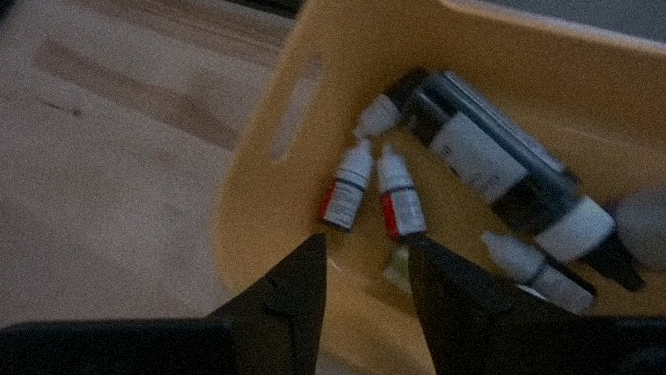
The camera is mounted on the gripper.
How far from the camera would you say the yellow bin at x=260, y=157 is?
around 11.8 cm
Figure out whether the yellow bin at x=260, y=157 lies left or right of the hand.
left
